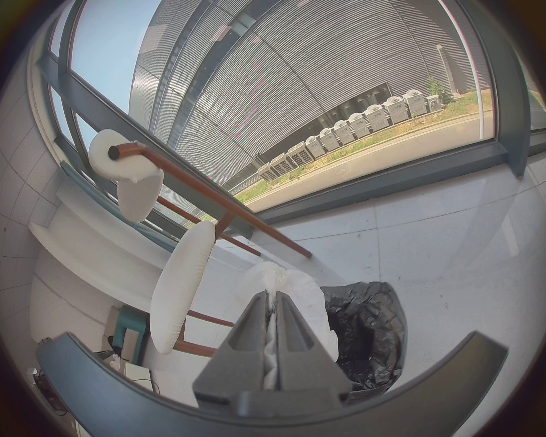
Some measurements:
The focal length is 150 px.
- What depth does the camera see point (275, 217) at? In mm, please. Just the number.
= 873
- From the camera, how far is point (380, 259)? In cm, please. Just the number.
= 40.7
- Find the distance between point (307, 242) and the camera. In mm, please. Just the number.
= 665
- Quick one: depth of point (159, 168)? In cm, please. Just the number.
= 30.0
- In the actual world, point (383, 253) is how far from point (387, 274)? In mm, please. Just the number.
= 73
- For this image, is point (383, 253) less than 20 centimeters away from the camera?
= no
